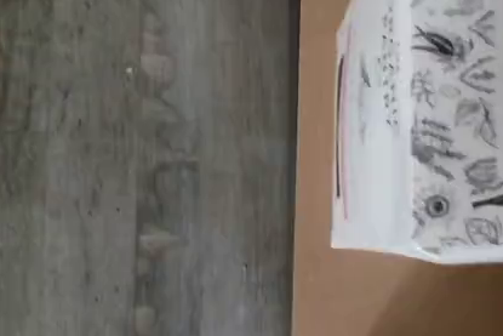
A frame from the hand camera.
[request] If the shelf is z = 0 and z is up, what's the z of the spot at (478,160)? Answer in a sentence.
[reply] The spot at (478,160) is 7.3 inches above the shelf.
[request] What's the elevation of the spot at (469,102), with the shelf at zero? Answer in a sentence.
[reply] Measured up from the shelf, the spot at (469,102) is at 7.2 inches.
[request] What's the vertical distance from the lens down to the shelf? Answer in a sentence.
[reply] The lens's height over the shelf is 15.4 inches.
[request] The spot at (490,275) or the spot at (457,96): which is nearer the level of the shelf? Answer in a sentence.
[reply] The one that's lower is the spot at (490,275).
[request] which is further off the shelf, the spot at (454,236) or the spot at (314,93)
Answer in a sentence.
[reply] The one that's higher is the spot at (454,236).
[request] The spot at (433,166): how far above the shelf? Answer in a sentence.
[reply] Relative to the shelf, the height of the spot at (433,166) is 7.2 inches.
